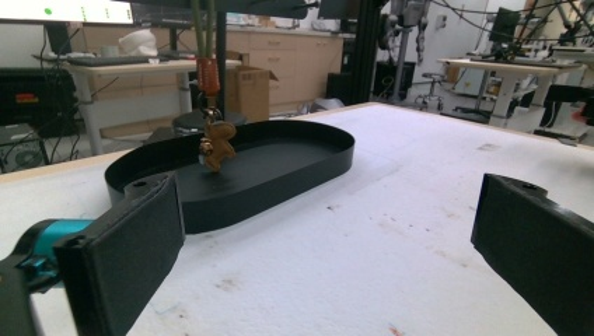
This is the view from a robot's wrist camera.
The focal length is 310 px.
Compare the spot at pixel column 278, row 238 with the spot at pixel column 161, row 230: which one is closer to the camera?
The spot at pixel column 161, row 230
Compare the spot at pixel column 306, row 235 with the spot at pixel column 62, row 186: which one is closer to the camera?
The spot at pixel column 306, row 235
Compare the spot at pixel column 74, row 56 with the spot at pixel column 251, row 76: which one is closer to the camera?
The spot at pixel column 74, row 56
